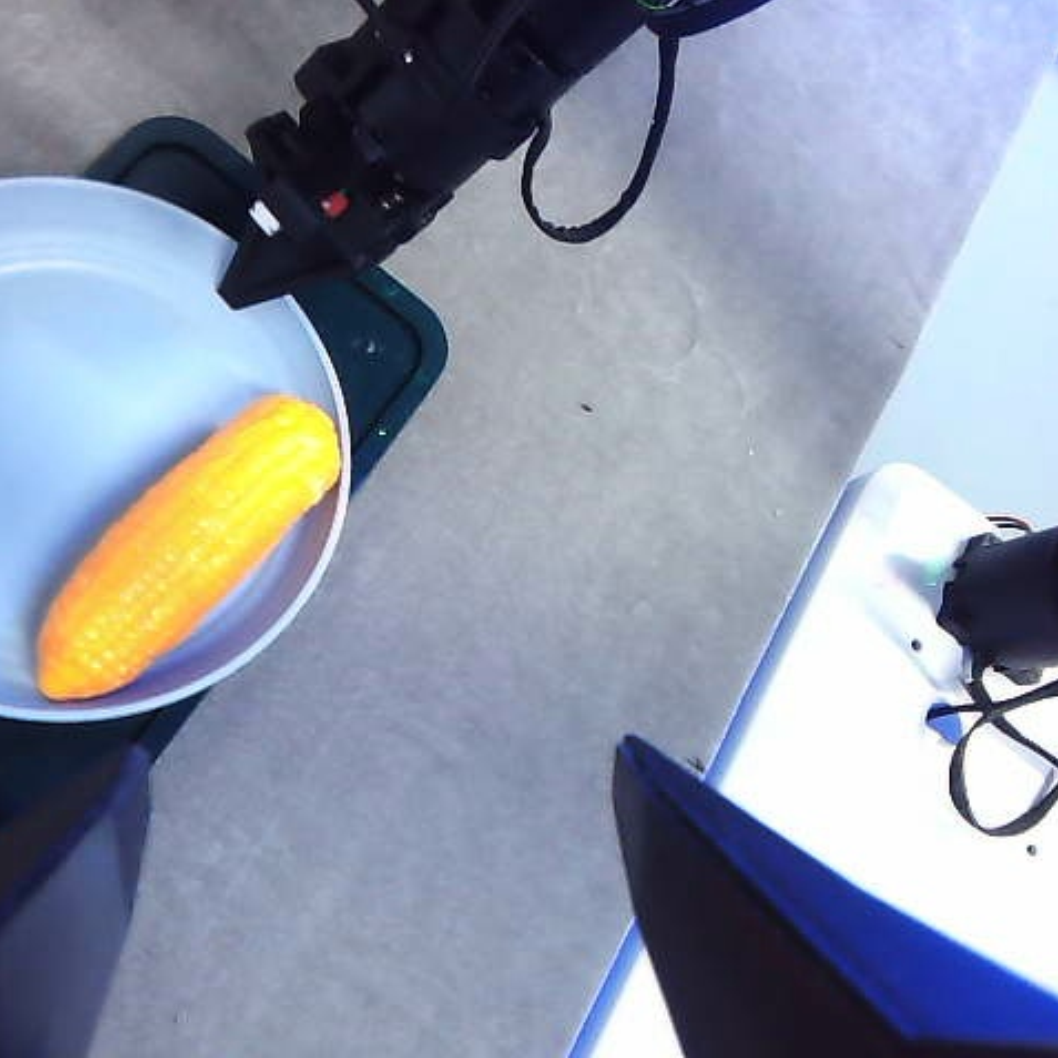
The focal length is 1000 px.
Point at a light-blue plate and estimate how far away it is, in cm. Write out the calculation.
Position in the image: (21, 347)
Endpoints: (52, 178), (52, 719)
Apparent size = 719 - 178 = 541 px
True size ≈ 20.3 cm
Depth = focal length * true size / apparent size = 1000 * 20.3 / 541 = 37.5 cm
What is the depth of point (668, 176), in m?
0.510
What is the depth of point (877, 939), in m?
0.077
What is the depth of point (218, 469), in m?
0.366
